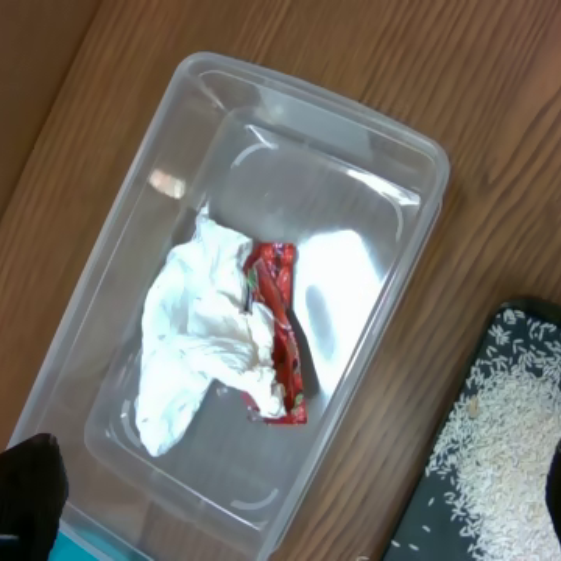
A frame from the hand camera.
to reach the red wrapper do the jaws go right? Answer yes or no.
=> no
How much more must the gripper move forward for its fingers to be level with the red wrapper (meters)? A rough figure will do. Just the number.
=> 0.29
